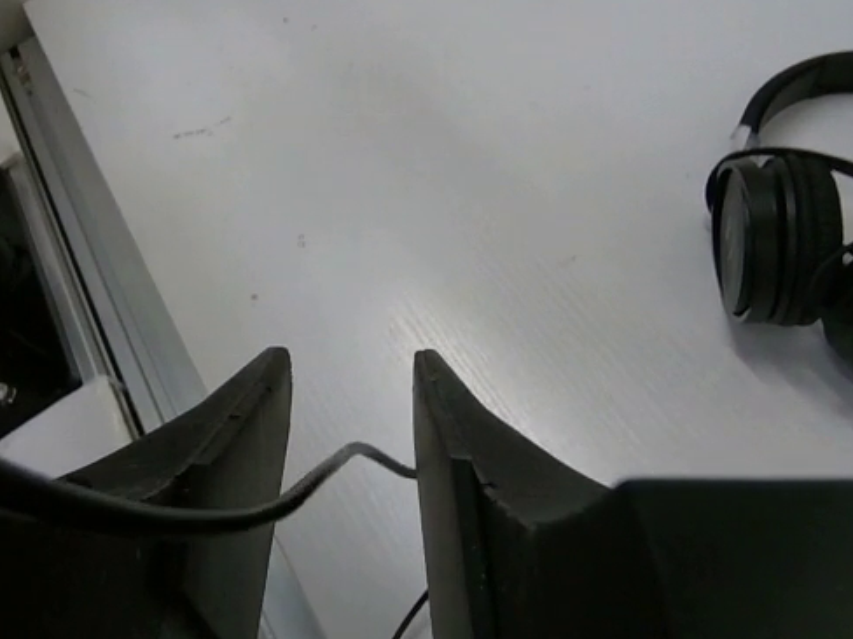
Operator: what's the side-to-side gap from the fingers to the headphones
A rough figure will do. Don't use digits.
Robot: right: fifteen centimetres
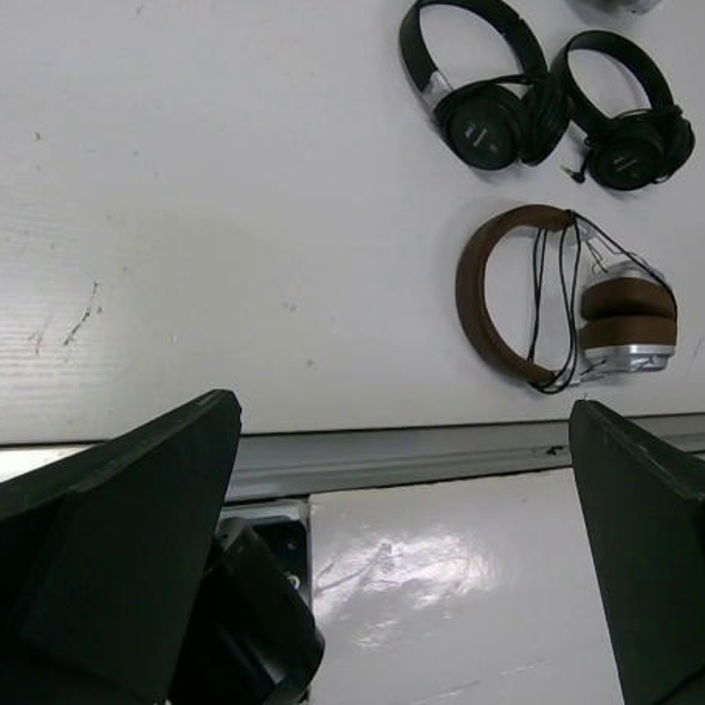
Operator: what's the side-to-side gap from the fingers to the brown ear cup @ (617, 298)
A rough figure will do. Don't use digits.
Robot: right: seventeen centimetres
